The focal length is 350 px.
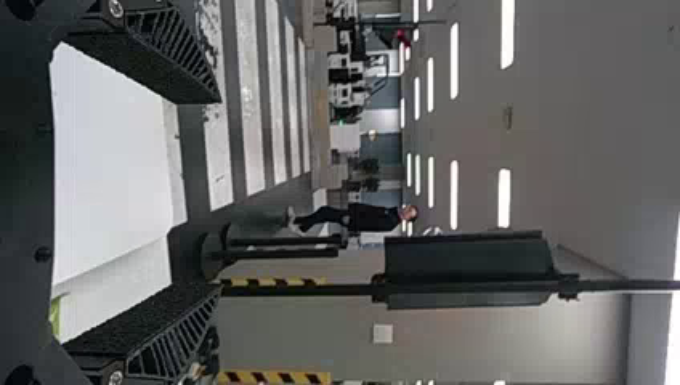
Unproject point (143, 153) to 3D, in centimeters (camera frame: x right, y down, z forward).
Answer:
(-32.1, -6.0, 55.0)

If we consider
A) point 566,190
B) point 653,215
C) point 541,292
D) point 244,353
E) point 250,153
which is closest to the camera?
point 541,292

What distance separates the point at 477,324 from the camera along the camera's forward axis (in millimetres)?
2229

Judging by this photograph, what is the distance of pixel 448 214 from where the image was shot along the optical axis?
6.984 m

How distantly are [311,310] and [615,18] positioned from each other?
270.5 cm

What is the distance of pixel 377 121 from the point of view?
43.438ft

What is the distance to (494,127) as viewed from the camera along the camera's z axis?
4.363 meters

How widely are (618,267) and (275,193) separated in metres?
3.201

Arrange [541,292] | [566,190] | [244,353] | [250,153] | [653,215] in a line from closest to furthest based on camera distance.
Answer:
[541,292] → [653,215] → [244,353] → [566,190] → [250,153]

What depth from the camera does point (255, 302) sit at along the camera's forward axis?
228.8 centimetres

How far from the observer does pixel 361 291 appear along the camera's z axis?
1457 mm

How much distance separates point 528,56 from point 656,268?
2.289 m

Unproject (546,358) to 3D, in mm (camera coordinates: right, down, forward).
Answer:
(1292, 1080, 2224)

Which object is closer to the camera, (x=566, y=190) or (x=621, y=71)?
(x=621, y=71)

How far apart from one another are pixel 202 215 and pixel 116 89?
1.932 metres

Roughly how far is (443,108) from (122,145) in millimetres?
7212

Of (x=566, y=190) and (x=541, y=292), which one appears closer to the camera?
(x=541, y=292)

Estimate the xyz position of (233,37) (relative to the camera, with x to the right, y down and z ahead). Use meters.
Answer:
(-0.936, -1.281, 2.895)

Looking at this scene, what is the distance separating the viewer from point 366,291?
145.5 centimetres

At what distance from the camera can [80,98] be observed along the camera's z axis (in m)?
0.433

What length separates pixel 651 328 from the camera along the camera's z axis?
2.049 meters

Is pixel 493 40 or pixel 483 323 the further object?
pixel 493 40

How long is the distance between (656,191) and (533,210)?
145.3cm
